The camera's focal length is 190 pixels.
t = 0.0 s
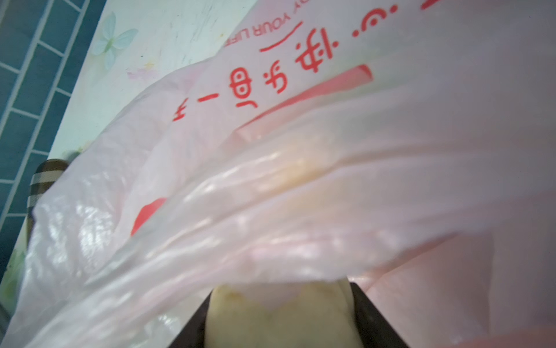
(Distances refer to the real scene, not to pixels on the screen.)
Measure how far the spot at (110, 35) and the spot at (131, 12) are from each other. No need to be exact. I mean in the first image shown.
~6 centimeters
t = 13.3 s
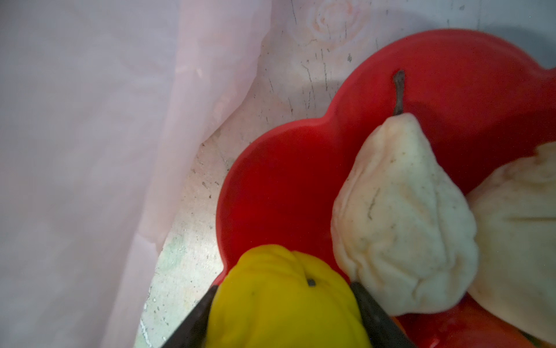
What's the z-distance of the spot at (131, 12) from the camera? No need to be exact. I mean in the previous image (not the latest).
~37 centimeters
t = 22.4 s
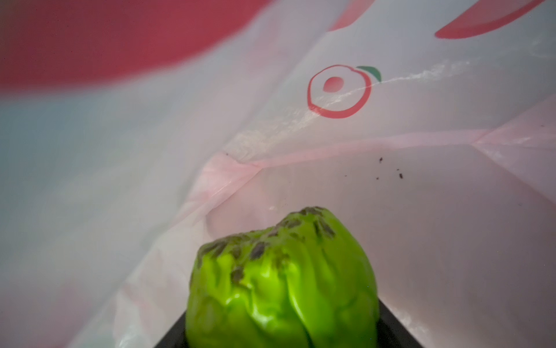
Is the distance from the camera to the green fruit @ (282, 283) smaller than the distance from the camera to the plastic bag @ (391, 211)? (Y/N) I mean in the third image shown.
Y
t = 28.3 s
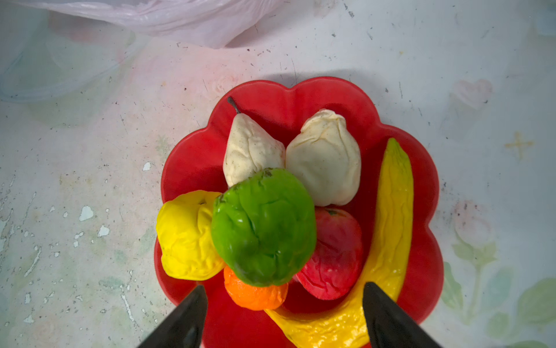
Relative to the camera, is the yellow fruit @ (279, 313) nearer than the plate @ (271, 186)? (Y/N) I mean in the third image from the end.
Y
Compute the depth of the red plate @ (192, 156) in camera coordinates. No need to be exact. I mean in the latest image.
~20 centimeters
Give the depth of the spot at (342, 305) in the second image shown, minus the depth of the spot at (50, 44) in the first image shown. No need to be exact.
-29 centimeters
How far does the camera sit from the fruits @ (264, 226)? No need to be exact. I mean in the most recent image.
~11 centimeters
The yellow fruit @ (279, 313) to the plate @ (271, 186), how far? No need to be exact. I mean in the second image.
~6 centimeters
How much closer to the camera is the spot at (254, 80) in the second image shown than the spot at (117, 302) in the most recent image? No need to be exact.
9 centimeters
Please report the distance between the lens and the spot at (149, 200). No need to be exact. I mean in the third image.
~27 centimeters
